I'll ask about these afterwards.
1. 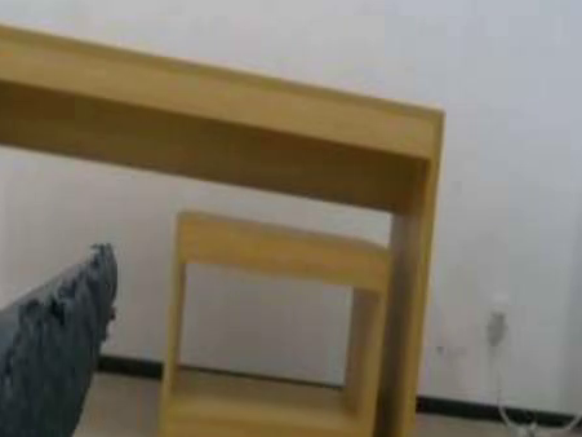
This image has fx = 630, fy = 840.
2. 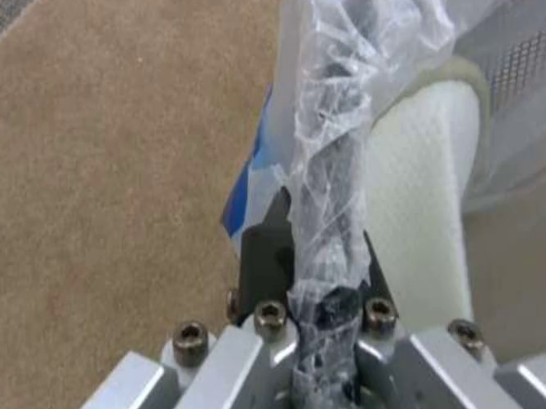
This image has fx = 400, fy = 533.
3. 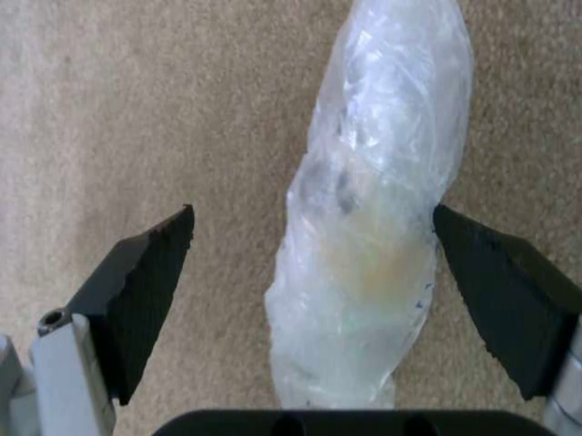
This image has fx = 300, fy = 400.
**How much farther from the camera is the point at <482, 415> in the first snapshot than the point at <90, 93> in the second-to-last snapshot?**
5.8 ft

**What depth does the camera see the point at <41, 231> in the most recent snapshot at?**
0.9 ft

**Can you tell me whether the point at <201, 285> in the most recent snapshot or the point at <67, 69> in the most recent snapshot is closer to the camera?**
the point at <201, 285> in the most recent snapshot

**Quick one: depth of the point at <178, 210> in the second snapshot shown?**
1.5 ft

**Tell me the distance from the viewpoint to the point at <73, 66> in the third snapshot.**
0.8 ft

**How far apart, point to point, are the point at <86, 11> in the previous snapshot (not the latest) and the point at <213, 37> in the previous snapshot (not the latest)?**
0.5 ft

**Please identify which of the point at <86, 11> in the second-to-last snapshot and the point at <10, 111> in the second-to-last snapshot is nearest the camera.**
the point at <10, 111> in the second-to-last snapshot

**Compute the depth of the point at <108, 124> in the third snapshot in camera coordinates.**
0.8 ft

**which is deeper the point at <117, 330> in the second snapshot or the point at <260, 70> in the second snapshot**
the point at <260, 70> in the second snapshot

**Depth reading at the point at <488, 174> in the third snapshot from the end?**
7.3 ft

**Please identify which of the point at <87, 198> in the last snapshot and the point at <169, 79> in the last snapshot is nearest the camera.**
the point at <169, 79> in the last snapshot

